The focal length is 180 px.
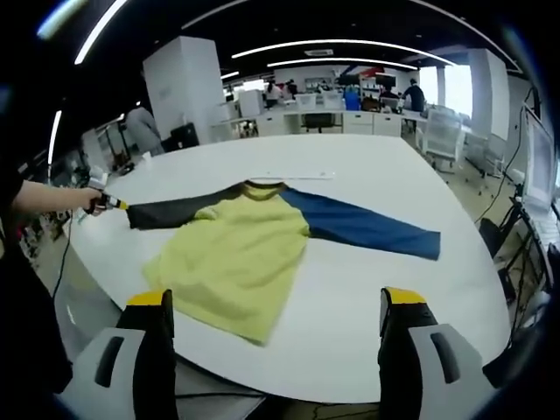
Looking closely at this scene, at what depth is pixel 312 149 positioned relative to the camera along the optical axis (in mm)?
838

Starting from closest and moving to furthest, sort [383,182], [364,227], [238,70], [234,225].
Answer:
1. [364,227]
2. [234,225]
3. [383,182]
4. [238,70]

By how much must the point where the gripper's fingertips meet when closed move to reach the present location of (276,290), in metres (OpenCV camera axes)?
(-0.012, 0.076, 0.160)

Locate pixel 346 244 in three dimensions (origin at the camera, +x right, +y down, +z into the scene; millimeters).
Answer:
(140, 69, 351)

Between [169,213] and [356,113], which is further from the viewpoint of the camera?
[356,113]

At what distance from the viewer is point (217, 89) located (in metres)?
2.836

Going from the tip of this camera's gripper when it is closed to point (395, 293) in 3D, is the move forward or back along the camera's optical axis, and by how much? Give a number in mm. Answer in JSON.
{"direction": "back", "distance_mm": 37}

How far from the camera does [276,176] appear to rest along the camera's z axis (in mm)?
649

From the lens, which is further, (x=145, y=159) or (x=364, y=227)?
(x=145, y=159)

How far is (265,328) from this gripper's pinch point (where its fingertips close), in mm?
163

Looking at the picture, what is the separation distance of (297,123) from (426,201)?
2821mm

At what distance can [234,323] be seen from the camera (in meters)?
0.248

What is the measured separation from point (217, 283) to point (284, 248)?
0.472 ft

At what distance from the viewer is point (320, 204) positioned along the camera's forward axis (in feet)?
1.500

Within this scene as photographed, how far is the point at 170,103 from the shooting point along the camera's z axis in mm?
2399

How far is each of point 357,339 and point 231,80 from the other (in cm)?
808.7

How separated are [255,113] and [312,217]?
2.437 meters

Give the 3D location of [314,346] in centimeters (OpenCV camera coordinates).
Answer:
(5.4, 19.1, 20.4)

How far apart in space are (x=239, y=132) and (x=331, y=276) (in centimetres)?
404.6

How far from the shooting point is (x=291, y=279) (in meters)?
0.304

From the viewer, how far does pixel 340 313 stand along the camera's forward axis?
0.785ft

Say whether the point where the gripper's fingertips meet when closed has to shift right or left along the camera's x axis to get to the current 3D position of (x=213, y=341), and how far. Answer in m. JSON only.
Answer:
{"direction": "left", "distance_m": 0.111}

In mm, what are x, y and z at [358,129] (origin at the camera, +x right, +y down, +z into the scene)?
(1047, -1040, 2043)

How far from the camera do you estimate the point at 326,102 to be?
6.910ft

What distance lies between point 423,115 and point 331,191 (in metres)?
2.829

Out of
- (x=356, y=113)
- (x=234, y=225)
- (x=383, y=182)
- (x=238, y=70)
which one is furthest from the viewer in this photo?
(x=238, y=70)
